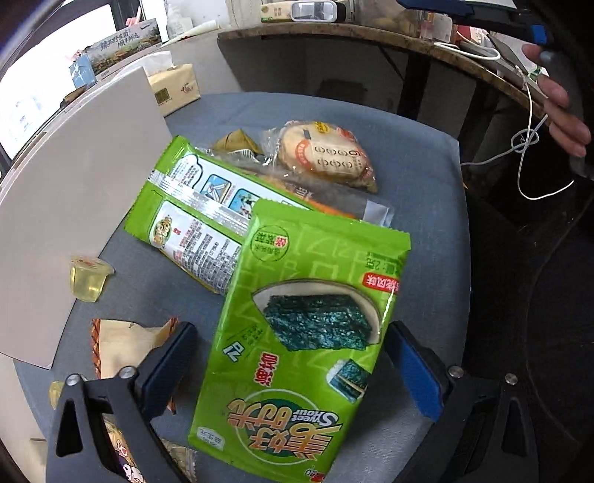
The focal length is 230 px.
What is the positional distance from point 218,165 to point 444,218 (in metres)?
0.185

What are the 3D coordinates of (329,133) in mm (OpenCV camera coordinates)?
(32, -109, 178)

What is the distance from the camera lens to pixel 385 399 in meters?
0.110

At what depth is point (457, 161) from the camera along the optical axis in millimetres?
206

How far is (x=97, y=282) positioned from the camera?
142mm

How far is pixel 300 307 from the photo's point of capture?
0.311ft

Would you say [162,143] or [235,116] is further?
[235,116]

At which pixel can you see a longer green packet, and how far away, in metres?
(193, 208), 0.127 metres

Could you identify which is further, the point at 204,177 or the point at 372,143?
the point at 372,143

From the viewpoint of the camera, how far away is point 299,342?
93mm

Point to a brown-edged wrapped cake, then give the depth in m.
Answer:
(123, 346), 0.115 m

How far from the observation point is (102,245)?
16.2 cm

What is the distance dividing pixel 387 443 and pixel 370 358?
0.250ft

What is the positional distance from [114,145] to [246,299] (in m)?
0.184

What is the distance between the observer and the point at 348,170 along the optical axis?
0.165 m

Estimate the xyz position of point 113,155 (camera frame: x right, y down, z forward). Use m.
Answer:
(-0.159, -0.090, 0.140)

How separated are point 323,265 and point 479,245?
15.8 centimetres

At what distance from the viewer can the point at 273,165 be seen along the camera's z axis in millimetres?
168

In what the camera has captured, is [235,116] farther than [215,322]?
Yes

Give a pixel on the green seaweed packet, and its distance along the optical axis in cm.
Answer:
[297,334], 9.4 cm
